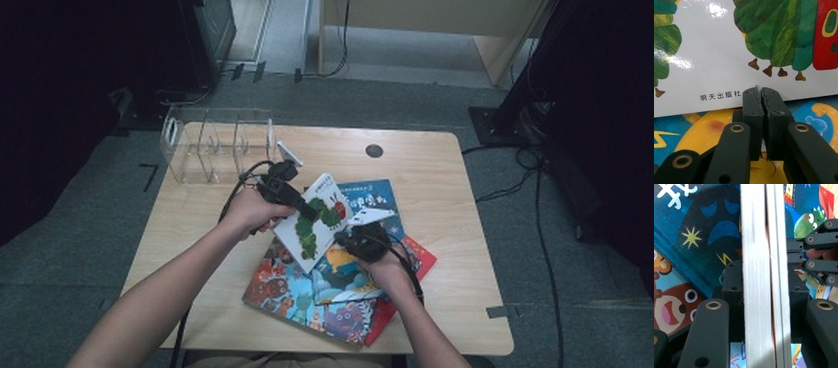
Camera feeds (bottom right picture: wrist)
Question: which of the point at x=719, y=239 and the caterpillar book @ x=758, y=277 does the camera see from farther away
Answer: The point at x=719, y=239

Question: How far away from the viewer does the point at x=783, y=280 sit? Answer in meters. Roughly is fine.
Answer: 0.07 m

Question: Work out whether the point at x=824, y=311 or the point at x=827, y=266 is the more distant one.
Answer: The point at x=827, y=266

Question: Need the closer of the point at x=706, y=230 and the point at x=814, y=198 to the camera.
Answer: The point at x=706, y=230

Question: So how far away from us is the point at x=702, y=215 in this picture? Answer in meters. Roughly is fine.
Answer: 0.16 m

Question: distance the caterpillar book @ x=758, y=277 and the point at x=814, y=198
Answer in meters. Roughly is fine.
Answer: 0.23 m

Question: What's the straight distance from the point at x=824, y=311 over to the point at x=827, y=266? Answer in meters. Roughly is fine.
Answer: 0.11 m

